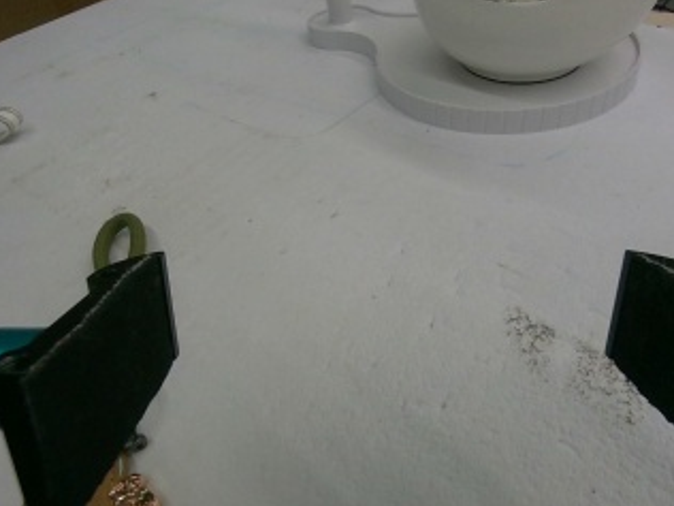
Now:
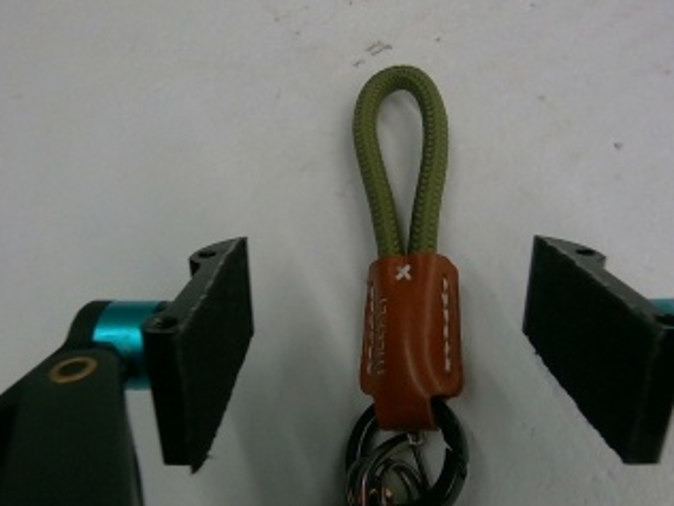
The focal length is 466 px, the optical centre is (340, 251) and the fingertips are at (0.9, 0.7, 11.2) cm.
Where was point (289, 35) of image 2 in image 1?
[63, 218]
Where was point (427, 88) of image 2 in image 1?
[133, 221]
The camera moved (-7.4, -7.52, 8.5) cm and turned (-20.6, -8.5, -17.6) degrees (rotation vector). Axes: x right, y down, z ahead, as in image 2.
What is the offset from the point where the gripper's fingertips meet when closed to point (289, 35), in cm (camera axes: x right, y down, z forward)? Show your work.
Match in image 1: (63, 218)
Lens distortion: small
Without the rotation = (63, 218) rotated by (20.6, 8.5, 17.6) degrees = (171, -31)
Parallax in x = 171 - 289 = -118 px
Pixels from centre = 171 - 340 = -169 px
Depth = (focal length * move right - pixels from centre * move ahead) / parallax = (466 * (-7.4) - (-169) * 8.5) / (-118) = (-3448.4 - (-1436.5)) / (-118) = -2011.9 / (-118) = 17.1 cm
Right of the camera = (x - centre x) * depth / focal length = (289 - 340) * 17.1 / 466 = -1.9 cm
Down from the camera = (y - centre y) * depth / focal length = (35 - 251) * 17.1 / 466 = -7.9 cm
From the fingertips = (right, down, depth) - fingertips = (-1.9, -7.9, 17.1) - (0.9, 0.7, 11.2) = (-2.8, -8.6, 5.9) cm
Between the fingers? no
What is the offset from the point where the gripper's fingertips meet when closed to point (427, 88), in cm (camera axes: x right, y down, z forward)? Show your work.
Match in image 1: (133, 221)
Lens distortion: small
Without the rotation = (133, 221) rotated by (20.6, 8.5, 17.6) degrees = (238, -8)
Parallax in x = 238 - 427 = -189 px
Pixels from centre = 238 - 340 = -102 px
Depth = (focal length * move right - pixels from centre * move ahead) / parallax = (466 * (-7.4) - (-102) * 8.5) / (-189) = (-3448.4 - (-867)) / (-189) = -2581.4 / (-189) = 13.7 cm
Right of the camera = (x - centre x) * depth / focal length = (427 - 340) * 13.7 / 466 = 2.6 cm
Down from the camera = (y - centre y) * depth / focal length = (88 - 251) * 13.7 / 466 = -4.8 cm
From the fingertips = (right, down, depth) - fingertips = (2.6, -4.8, 13.7) - (0.9, 0.7, 11.2) = (1.7, -5.5, 2.5) cm
Between the fingers? no
